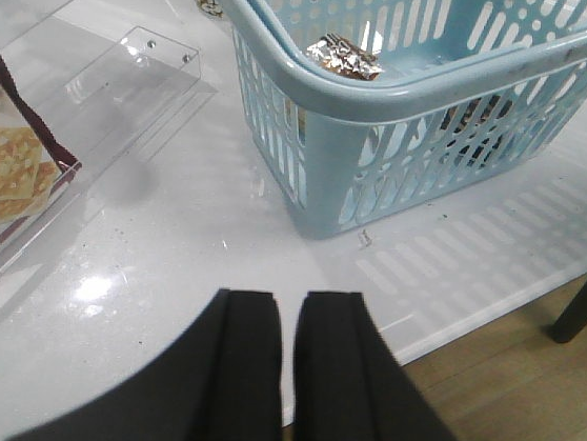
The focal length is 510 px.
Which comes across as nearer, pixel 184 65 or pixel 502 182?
pixel 502 182

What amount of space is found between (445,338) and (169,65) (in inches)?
15.37

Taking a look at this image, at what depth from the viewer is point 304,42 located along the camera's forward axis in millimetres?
485

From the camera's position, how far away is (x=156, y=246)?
0.423 metres

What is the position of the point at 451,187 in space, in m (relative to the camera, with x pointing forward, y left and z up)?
(0.465, -0.142, 0.029)

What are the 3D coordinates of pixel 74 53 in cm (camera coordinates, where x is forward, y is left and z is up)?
(55.8, 23.8, 18.1)

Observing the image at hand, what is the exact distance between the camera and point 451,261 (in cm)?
42.9

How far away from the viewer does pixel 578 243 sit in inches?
17.50

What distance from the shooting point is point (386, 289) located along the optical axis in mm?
410

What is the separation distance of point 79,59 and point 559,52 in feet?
1.522

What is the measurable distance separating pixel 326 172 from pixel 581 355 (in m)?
1.153

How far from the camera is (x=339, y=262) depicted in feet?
1.387

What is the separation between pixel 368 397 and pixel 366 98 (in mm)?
208

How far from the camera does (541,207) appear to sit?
1.525 ft

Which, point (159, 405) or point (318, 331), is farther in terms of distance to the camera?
point (318, 331)

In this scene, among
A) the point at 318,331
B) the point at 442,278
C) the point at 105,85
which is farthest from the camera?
the point at 105,85

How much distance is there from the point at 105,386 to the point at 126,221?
0.137 metres

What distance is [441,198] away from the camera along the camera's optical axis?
46.7 centimetres

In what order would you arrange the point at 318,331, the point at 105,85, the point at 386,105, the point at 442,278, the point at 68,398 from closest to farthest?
the point at 318,331
the point at 386,105
the point at 68,398
the point at 442,278
the point at 105,85

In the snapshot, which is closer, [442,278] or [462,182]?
[442,278]

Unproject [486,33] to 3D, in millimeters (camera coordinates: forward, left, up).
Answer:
(518, -194, 188)

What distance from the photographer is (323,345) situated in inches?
3.66

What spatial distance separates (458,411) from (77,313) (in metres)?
0.989
